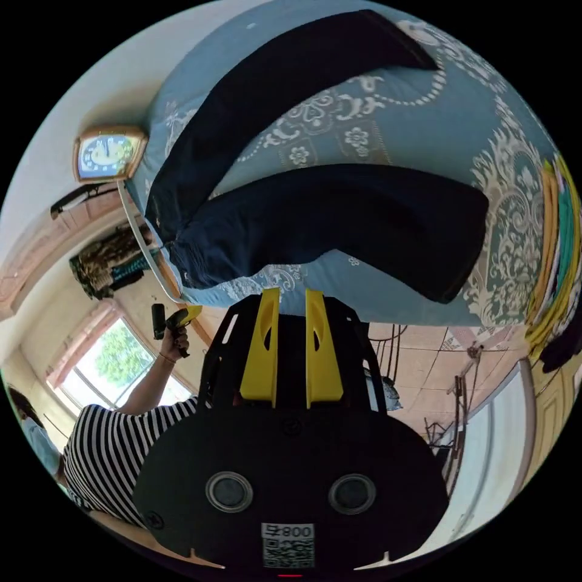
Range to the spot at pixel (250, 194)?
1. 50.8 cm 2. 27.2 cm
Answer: 2
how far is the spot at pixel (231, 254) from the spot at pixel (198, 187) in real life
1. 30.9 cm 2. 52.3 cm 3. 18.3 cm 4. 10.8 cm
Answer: 3
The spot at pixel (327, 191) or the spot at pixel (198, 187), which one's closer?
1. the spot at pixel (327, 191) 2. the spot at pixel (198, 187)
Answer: 1
